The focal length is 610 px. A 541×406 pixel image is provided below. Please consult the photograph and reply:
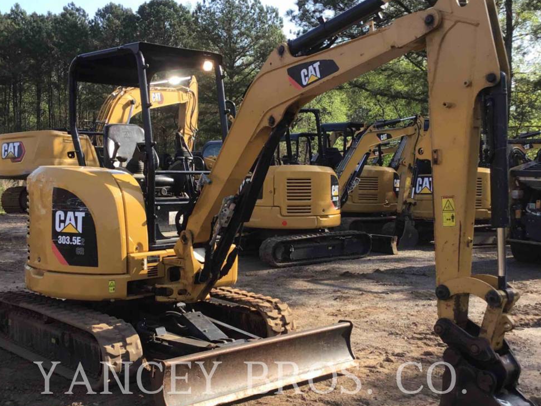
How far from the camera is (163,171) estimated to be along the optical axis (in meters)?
4.89

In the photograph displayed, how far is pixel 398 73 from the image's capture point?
21.3 meters

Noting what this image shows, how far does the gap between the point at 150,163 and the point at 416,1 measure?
574 inches

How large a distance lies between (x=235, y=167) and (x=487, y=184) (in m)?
8.80

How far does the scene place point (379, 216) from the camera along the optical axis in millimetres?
13301

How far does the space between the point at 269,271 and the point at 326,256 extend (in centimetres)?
132

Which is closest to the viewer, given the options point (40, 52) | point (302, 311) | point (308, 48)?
point (308, 48)

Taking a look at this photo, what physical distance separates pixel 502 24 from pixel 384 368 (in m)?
17.6

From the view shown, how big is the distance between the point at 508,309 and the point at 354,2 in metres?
16.8

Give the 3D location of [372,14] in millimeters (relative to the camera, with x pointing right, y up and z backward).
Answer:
(613, 1143, -3783)

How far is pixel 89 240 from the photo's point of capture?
4620mm

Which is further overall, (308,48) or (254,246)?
(254,246)

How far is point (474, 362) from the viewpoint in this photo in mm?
3249

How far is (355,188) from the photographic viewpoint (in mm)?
12882

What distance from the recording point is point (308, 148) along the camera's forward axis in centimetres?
1270

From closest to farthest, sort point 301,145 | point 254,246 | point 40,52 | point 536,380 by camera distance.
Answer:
point 536,380, point 254,246, point 301,145, point 40,52

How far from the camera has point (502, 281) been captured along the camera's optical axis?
3.21 metres

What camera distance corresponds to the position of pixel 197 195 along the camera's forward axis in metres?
4.78

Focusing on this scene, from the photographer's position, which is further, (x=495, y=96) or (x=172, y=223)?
(x=172, y=223)

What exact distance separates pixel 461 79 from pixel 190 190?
8.62 ft

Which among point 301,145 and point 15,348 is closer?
point 15,348

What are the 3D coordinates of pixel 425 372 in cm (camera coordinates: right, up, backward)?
(124, -137, -493)

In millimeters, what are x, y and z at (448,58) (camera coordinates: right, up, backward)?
(977, 792, -3447)
